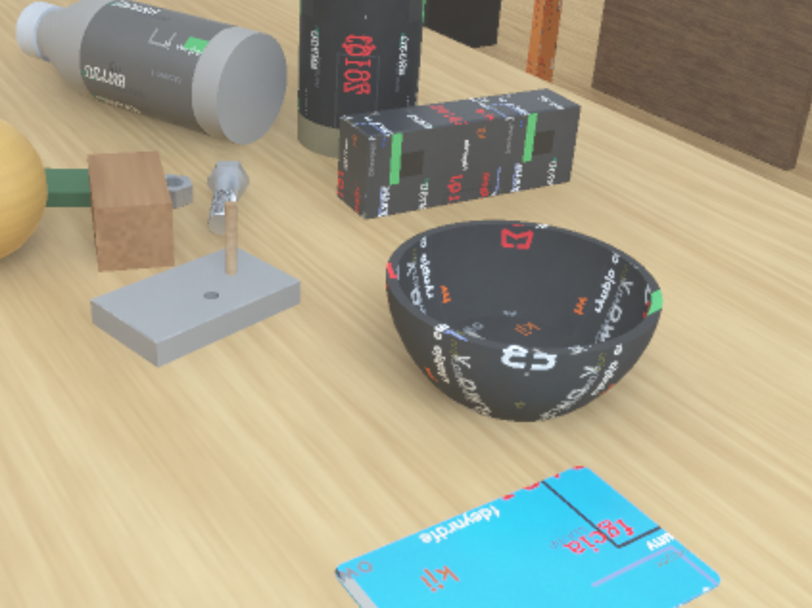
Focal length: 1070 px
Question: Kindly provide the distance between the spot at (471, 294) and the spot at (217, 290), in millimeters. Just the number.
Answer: 89

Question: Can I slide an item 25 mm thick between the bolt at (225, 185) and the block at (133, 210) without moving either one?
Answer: Nope

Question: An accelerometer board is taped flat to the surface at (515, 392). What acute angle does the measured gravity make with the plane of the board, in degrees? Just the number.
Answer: 23

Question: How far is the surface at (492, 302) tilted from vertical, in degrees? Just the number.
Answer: 35

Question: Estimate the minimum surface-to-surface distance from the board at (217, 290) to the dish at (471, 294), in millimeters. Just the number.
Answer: 44

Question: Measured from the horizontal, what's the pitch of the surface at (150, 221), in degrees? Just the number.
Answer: 90

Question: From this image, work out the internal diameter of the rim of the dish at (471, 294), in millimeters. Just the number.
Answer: 80

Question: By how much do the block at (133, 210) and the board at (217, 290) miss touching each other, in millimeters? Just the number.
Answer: 15

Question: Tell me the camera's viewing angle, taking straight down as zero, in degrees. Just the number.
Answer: 60

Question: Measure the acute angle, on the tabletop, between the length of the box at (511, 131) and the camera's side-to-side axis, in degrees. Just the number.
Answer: 30

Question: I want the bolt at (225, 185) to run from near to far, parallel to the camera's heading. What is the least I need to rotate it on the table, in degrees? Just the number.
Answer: 6

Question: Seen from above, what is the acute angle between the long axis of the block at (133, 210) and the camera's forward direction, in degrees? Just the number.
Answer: 19

